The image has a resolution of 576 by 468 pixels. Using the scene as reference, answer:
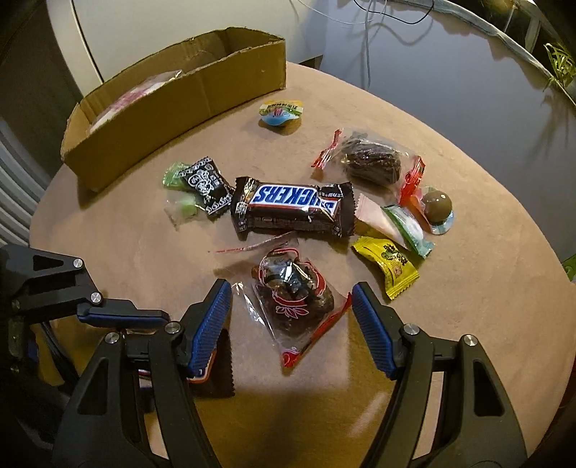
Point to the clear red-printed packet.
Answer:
(293, 292)

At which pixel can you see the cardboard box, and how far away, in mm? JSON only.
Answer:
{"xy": [173, 97], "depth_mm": 152}

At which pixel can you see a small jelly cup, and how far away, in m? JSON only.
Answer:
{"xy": [281, 110], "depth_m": 0.179}

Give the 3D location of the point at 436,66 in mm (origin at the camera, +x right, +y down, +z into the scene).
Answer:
(377, -406, 349)

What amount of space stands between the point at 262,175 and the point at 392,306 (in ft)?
0.430

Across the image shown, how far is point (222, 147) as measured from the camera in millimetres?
183

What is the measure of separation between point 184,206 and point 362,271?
13.4 cm

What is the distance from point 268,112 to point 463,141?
0.578 meters

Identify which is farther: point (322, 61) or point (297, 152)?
point (322, 61)

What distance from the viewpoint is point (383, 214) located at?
139mm

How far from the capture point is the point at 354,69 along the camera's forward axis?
0.536 metres

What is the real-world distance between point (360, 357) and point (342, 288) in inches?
1.78

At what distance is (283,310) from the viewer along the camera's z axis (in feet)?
0.355

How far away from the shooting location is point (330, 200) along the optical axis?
0.451ft

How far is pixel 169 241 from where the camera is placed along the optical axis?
0.471ft

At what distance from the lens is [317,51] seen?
1.749 ft

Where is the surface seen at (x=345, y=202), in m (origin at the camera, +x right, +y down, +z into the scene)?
(0.037, -0.016, 0.138)

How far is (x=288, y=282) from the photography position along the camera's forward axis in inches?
4.26

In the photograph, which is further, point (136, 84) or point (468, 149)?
point (468, 149)

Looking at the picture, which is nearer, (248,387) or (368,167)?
(248,387)

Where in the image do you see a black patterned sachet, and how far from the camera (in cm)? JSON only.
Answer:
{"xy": [207, 185], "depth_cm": 15.1}
